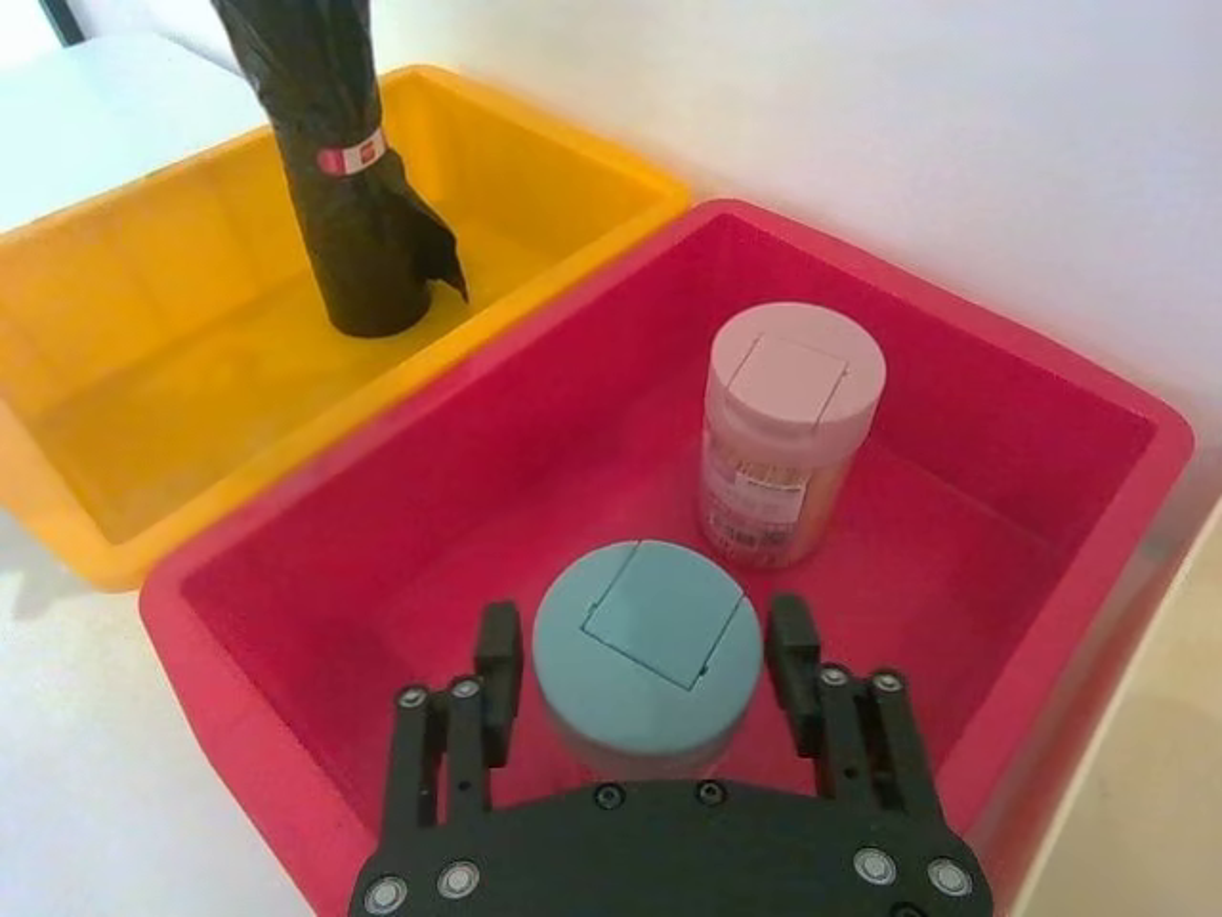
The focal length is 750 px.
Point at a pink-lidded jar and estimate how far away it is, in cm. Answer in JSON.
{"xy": [787, 430], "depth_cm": 20.2}
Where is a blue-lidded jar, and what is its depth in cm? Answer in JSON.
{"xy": [642, 650], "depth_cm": 15.6}
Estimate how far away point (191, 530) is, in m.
0.19
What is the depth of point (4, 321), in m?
0.28
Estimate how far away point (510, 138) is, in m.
0.33
